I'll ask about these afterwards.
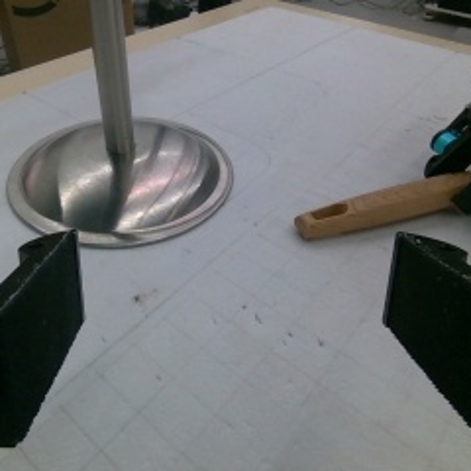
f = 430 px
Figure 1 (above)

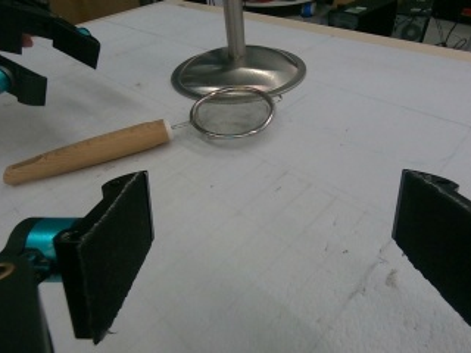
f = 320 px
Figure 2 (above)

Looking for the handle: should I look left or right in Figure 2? left
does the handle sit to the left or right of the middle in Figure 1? right
